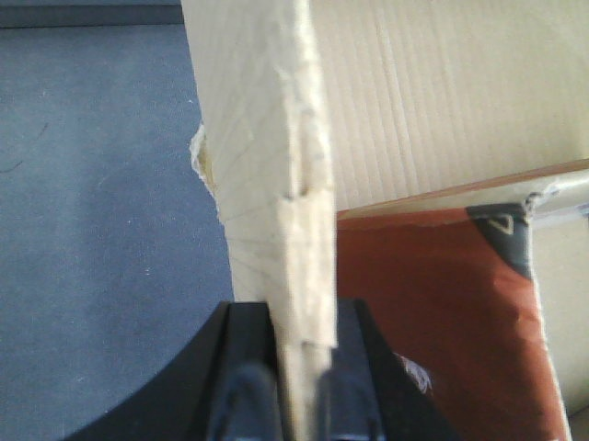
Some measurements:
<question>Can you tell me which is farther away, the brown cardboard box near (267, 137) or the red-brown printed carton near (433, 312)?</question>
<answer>the red-brown printed carton</answer>
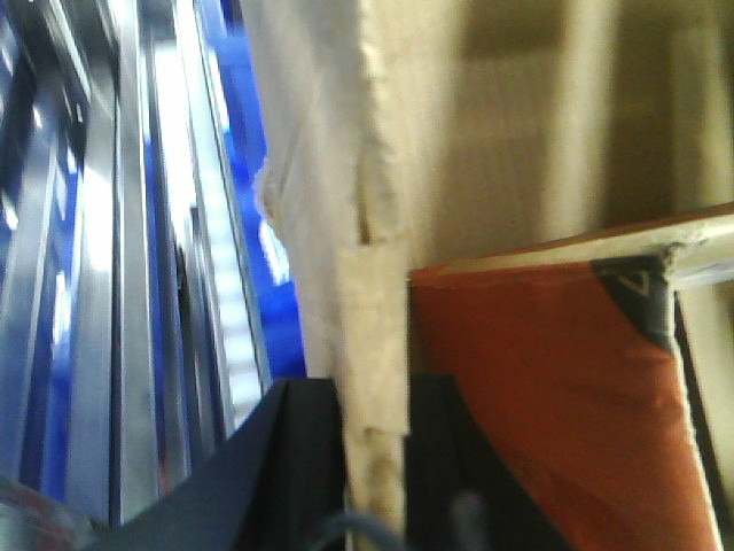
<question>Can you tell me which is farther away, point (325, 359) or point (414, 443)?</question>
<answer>point (325, 359)</answer>
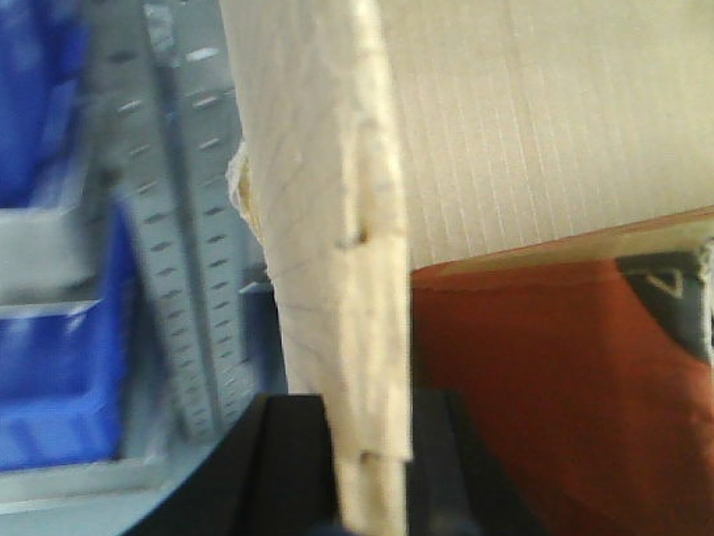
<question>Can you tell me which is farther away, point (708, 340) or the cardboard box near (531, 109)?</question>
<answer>the cardboard box near (531, 109)</answer>
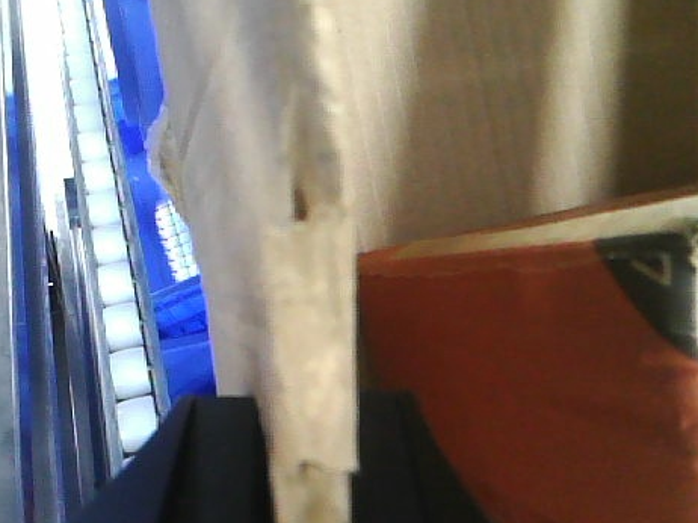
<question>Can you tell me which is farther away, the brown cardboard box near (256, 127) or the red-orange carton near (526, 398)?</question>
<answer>the red-orange carton</answer>
